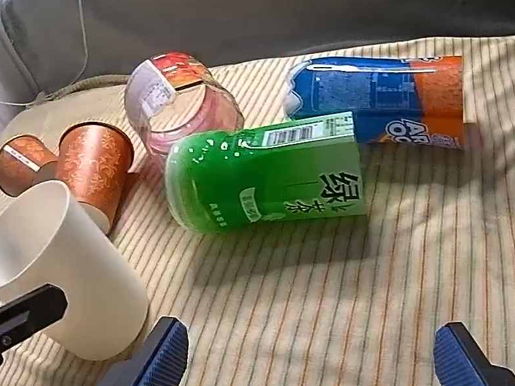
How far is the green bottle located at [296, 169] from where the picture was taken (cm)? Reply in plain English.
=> The estimated depth of the green bottle located at [296, 169] from the camera is 22.2 centimeters.
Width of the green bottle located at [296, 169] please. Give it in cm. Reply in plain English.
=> A gripper closing on the green bottle located at [296, 169] needs an opening of about 5.7 centimeters.
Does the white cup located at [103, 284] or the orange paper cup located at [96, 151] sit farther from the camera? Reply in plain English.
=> Comparing the orange paper cup located at [96, 151] and the white cup located at [103, 284], the more distant object is the orange paper cup.
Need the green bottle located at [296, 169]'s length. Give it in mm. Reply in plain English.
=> The maximum extent of the green bottle located at [296, 169] is roughly 113 millimeters.
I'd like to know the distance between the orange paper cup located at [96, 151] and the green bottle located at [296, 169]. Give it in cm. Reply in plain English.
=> From the orange paper cup located at [96, 151] to the green bottle located at [296, 169] it is 17.9 centimeters.
